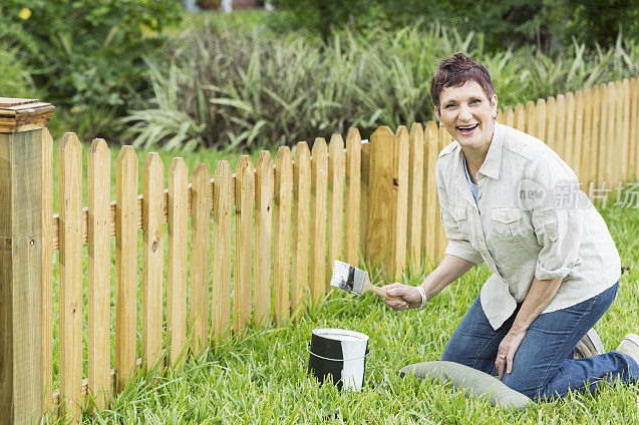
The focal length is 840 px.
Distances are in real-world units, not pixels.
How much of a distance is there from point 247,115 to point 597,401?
5017mm

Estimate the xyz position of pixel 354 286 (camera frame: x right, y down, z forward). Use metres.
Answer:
(0.14, 0.30, 3.41)

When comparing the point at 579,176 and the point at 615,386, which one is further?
the point at 579,176

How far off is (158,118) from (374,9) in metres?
3.80

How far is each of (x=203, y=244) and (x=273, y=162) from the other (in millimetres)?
572

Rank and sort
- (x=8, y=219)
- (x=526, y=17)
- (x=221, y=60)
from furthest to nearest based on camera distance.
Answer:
(x=526, y=17), (x=221, y=60), (x=8, y=219)

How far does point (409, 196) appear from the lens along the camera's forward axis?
4724mm

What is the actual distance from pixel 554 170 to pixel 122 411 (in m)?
1.84

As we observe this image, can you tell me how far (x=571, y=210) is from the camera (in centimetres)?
315

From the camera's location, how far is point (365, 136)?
294 inches

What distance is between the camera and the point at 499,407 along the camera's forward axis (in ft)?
10.4

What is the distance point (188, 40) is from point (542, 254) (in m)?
6.98

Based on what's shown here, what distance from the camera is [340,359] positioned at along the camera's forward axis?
325 centimetres

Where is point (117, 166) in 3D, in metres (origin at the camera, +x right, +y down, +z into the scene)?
(-0.72, -0.16, 3.04)

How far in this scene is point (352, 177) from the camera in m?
4.33

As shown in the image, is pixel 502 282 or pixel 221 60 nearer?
pixel 502 282

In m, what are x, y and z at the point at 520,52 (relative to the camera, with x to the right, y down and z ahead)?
(2.14, -1.71, 8.92)

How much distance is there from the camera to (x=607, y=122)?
21.7ft

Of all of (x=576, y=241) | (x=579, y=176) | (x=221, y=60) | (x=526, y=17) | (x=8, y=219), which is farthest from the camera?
(x=526, y=17)

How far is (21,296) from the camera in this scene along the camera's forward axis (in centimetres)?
268

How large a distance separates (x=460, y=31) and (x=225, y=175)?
25.1ft

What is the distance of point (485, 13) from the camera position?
35.2ft
